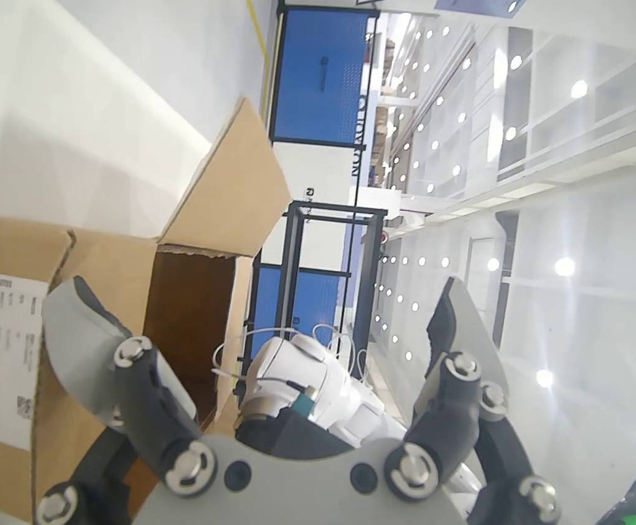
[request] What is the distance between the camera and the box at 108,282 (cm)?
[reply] Approximately 19.8 cm.
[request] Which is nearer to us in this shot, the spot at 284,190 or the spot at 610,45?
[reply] The spot at 284,190.
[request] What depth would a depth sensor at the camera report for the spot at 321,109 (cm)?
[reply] Approximately 321.5 cm.
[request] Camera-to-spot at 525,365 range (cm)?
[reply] Approximately 423.3 cm.
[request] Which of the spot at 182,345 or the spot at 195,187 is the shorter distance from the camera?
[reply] The spot at 195,187.
